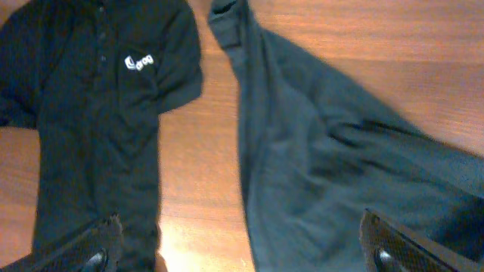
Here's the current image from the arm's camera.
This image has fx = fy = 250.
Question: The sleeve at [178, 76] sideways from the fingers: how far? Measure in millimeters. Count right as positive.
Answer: -98

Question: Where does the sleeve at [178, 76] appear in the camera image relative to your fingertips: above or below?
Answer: above

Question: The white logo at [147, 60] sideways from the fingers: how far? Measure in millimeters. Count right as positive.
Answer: -148

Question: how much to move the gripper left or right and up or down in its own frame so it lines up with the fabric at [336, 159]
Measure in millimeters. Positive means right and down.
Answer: (143, 122)

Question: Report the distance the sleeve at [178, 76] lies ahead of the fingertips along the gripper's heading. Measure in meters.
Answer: 0.310

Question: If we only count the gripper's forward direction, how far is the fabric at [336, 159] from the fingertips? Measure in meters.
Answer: 0.248

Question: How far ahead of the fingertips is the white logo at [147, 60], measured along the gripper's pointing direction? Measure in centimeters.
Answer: 32.1

